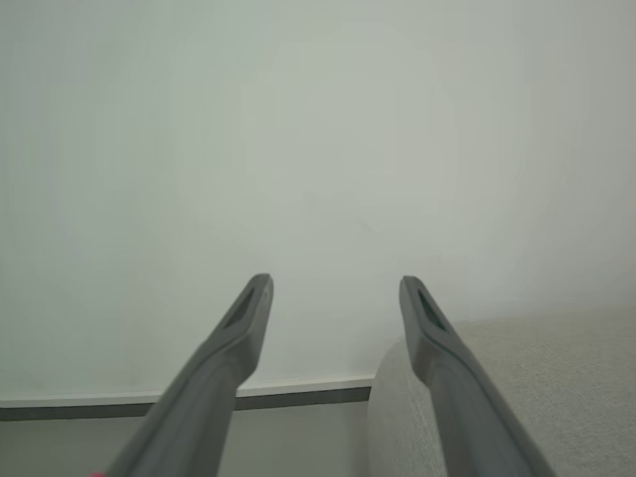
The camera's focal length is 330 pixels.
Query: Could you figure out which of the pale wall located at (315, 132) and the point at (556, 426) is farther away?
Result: The pale wall located at (315, 132).
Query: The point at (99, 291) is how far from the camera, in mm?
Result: Approx. 697 mm.
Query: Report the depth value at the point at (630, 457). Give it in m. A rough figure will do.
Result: Approx. 0.21 m.
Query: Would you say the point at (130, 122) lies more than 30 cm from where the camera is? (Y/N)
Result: Y.
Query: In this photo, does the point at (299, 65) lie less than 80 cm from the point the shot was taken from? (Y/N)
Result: Y.
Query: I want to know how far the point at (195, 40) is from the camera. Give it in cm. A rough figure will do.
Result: Approx. 58 cm.
